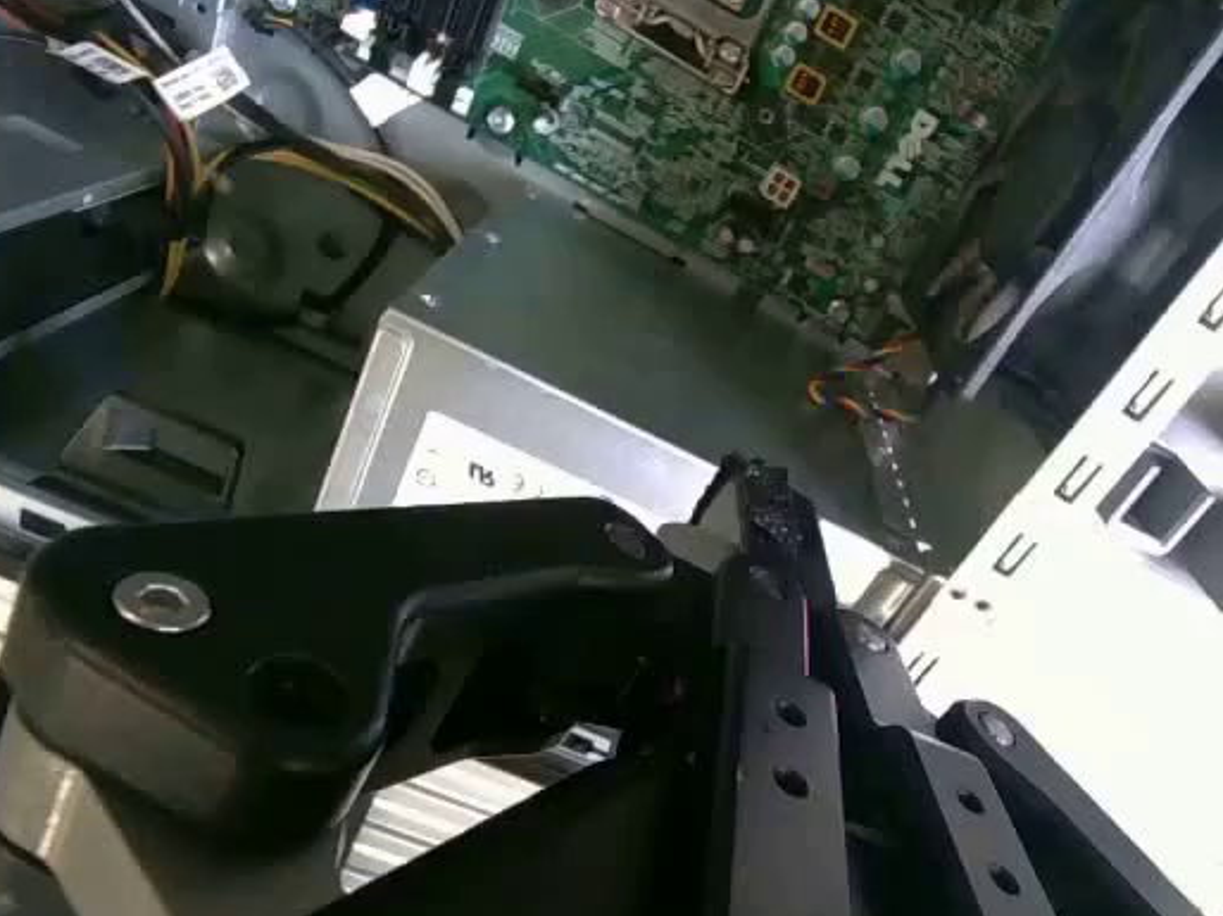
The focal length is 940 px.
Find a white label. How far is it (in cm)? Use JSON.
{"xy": [210, 79], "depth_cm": 28.6}
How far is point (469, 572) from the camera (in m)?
0.092
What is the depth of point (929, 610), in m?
0.221
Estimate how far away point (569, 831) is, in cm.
7.6
